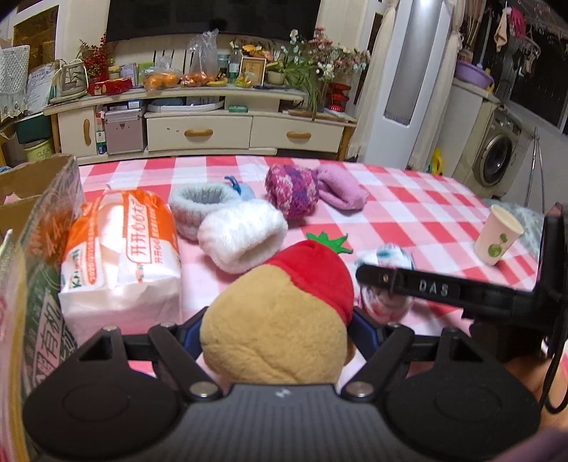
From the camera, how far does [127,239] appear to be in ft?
0.53

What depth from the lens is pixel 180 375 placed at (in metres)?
0.07

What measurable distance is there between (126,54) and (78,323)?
1.59m

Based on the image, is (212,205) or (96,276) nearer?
(96,276)

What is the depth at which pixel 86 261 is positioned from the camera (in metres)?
0.14

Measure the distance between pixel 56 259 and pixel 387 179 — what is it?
0.54 m

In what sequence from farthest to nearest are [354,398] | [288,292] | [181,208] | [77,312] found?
1. [181,208]
2. [77,312]
3. [288,292]
4. [354,398]

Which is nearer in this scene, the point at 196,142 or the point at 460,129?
the point at 196,142

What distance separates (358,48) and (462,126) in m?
0.90

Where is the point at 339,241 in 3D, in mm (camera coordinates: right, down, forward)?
(68, -10, 311)

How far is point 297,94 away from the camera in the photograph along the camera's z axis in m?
1.22

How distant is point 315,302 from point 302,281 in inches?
0.43

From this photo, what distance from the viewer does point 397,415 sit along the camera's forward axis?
0.05m

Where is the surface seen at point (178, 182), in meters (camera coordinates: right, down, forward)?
(-0.152, -0.098, 0.361)

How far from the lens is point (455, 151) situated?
4.982ft

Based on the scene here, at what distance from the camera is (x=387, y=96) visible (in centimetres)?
121.2

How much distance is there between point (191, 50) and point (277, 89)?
0.51 meters

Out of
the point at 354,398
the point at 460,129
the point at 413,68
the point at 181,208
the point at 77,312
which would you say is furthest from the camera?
the point at 460,129

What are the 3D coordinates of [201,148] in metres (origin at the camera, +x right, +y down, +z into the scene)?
(-0.412, -0.517, 1.241)

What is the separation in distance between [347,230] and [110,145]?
4.249 feet

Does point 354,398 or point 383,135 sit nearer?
point 354,398

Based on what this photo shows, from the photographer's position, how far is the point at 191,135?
1171 millimetres

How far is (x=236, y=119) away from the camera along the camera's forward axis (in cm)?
119.6
